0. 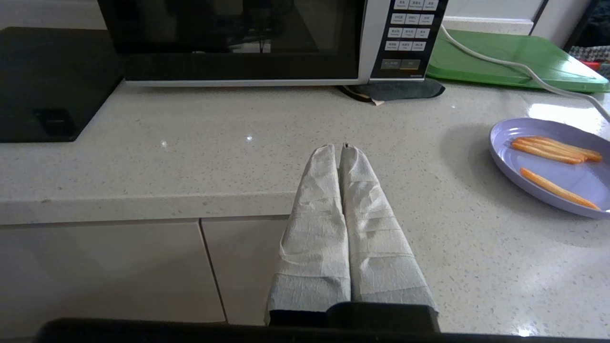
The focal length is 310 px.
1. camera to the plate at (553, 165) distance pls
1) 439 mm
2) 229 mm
1) 439 mm
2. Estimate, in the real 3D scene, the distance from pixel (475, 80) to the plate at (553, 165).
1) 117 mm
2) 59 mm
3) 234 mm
3) 234 mm
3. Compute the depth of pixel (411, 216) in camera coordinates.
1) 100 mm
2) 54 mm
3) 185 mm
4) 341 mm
4) 341 mm
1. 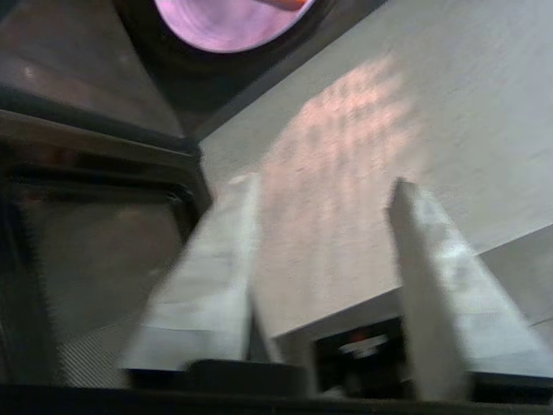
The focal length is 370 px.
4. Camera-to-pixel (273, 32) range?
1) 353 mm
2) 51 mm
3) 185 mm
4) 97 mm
1) 353 mm
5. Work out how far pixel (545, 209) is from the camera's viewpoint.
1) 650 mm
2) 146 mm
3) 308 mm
3) 308 mm
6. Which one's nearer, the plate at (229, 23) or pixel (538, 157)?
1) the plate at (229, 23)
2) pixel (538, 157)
2) pixel (538, 157)
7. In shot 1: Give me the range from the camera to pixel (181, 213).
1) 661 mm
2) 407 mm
2) 407 mm
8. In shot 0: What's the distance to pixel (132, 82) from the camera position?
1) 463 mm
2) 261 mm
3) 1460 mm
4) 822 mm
1) 463 mm
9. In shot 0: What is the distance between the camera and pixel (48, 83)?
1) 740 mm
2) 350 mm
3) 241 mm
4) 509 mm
4) 509 mm
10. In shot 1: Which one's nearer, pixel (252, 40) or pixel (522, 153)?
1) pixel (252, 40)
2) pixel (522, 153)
2) pixel (522, 153)
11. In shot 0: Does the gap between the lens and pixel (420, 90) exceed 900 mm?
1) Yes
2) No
2) No
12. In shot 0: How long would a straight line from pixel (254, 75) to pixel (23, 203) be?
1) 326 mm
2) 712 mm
1) 326 mm
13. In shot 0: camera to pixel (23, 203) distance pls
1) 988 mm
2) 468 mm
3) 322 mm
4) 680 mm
3) 322 mm
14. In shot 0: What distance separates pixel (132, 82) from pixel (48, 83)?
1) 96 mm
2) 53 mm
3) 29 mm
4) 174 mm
4) 174 mm
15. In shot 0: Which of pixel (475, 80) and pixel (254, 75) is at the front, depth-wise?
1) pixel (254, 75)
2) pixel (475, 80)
1) pixel (254, 75)
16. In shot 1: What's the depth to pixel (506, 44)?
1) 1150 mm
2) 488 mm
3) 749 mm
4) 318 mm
4) 318 mm
